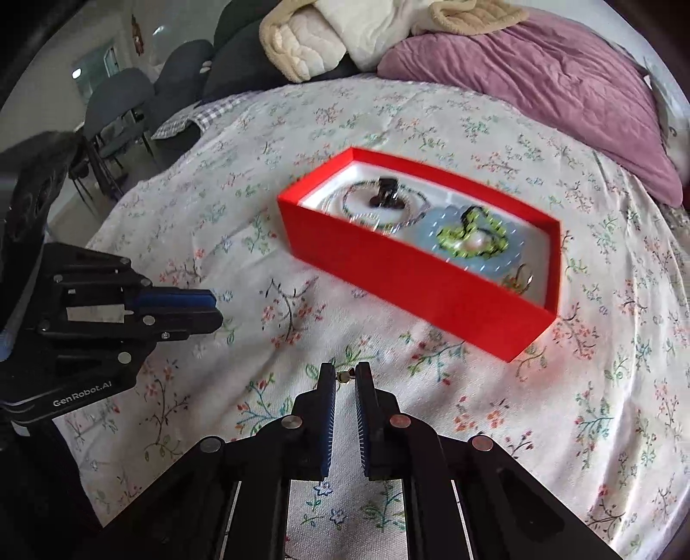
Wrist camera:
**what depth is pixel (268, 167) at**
0.288 metres.

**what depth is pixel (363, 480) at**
0.117 metres.

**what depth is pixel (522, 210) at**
0.150 metres.

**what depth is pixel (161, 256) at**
0.220 metres.

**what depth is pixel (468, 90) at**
0.361 metres.

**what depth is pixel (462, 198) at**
0.170 metres.

